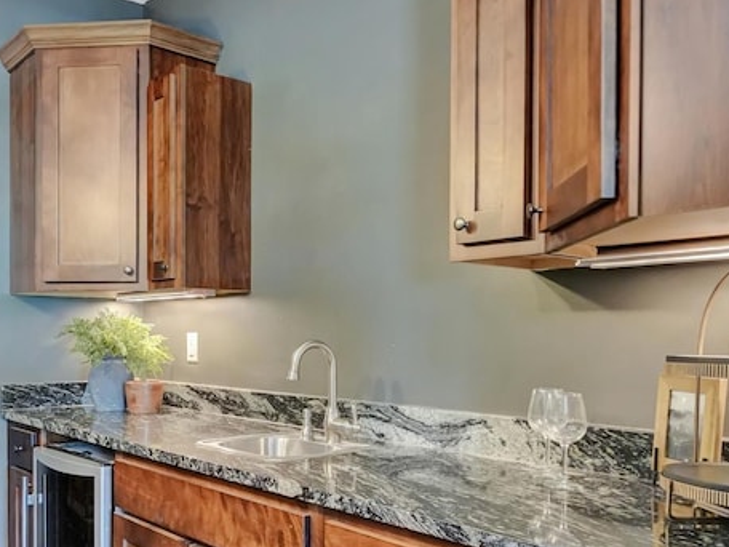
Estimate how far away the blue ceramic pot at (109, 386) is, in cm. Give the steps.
Edges: (106, 358), (106, 414)
Real size: about 22.9 cm
Size in the image = 414 - 358 = 56 px
Focal length: about 690 px
Depth = focal length * real size / size in the image = 690 * 22.9 / 56 = 282.2 cm
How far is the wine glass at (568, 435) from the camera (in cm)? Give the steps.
Edges: (565, 391), (565, 471)
Real size: about 15.9 cm
Size in the image = 471 - 391 = 80 px
Depth = focal length * real size / size in the image = 690 * 15.9 / 80 = 137.1 cm
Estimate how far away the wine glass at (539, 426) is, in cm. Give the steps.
Edges: (545, 389), (545, 463)
Real size: about 15.2 cm
Size in the image = 463 - 389 = 74 px
Depth = focal length * real size / size in the image = 690 * 15.2 / 74 = 141.7 cm
